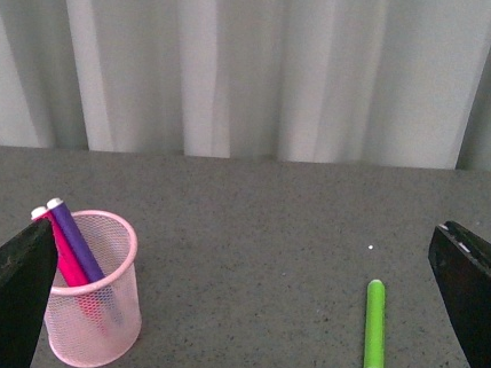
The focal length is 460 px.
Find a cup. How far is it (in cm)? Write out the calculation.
Location: (97, 311)
Edges: (93, 210), (93, 367)
Apparent size = 367 - 210 = 157 px
True size: about 12.7 cm
Depth = focal length * true size / apparent size = 460 * 12.7 / 157 = 37.2 cm
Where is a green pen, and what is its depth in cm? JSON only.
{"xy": [372, 338], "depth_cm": 37.9}
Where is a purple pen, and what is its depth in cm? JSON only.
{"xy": [78, 240], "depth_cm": 36.7}
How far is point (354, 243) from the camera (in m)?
0.495
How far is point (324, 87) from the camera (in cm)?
58.2
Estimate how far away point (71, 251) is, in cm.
36.3
